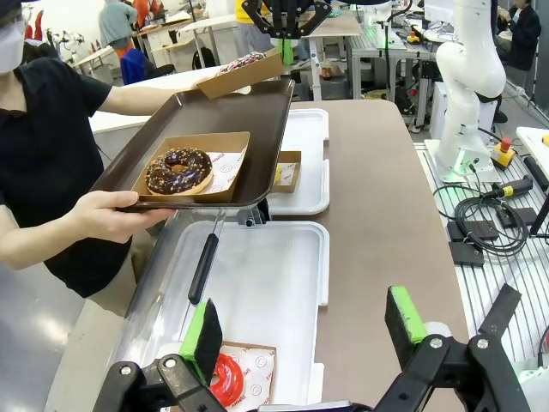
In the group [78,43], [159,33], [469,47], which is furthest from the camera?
[78,43]

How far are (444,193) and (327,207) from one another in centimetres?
45.7

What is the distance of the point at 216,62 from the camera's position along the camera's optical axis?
2.902 m

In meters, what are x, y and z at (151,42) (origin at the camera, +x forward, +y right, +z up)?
(3.021, -1.406, 1.924)

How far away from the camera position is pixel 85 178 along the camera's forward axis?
55.8 centimetres

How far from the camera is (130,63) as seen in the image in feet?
9.376

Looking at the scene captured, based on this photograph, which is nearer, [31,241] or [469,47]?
[31,241]

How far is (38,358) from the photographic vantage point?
4.413 feet

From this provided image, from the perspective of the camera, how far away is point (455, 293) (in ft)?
1.554

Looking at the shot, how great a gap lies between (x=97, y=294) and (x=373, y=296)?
0.638 metres

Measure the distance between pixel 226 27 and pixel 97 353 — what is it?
111.67 inches

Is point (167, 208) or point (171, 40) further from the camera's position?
point (171, 40)

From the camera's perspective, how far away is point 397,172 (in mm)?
714

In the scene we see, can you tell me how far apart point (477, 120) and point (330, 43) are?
2742 mm

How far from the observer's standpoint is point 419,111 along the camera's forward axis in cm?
207.6

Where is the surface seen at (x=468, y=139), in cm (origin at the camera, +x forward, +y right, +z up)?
(80.0, 59.3, 21.5)

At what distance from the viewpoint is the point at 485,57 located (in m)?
0.591

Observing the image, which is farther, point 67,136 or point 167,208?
point 67,136

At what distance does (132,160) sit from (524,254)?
963 mm

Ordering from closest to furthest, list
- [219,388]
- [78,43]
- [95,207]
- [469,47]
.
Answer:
[95,207], [219,388], [469,47], [78,43]

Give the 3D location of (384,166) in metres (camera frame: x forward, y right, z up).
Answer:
(0.737, 0.277, 0.110)

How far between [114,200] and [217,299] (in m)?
0.264

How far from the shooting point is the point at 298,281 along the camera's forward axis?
53.7 centimetres
